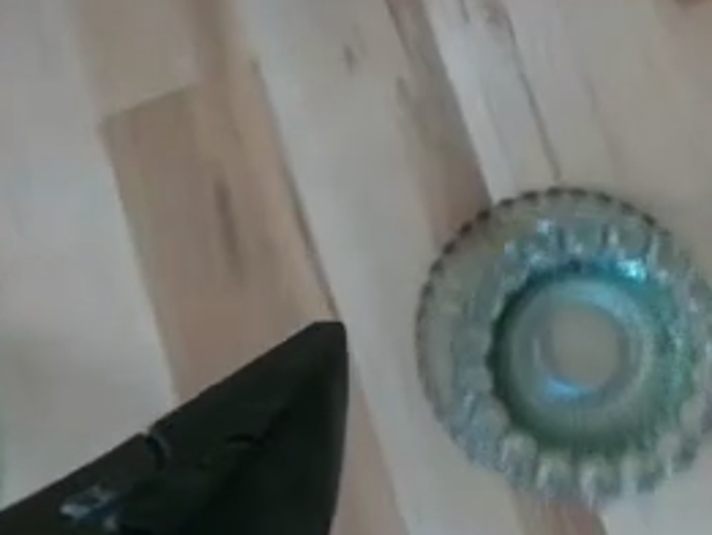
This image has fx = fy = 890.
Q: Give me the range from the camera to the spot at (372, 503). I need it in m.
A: Close to 0.206 metres.
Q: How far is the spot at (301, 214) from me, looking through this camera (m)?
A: It's 0.211 metres away.
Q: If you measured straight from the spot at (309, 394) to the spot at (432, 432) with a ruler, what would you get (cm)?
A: Around 12.0 centimetres.
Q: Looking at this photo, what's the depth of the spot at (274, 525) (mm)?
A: 80 millimetres from the camera.
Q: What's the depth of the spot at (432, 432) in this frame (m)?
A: About 0.204 metres.
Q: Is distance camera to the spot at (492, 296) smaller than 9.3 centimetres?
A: No
